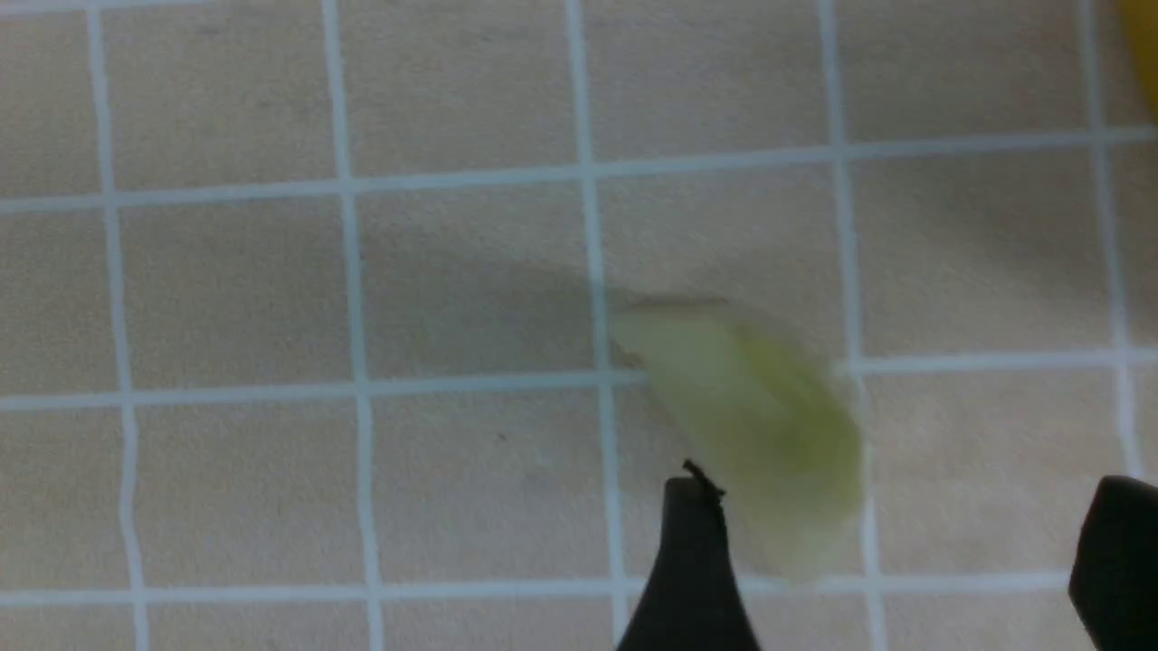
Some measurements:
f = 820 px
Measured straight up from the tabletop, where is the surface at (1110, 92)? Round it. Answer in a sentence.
It's 0 cm up.
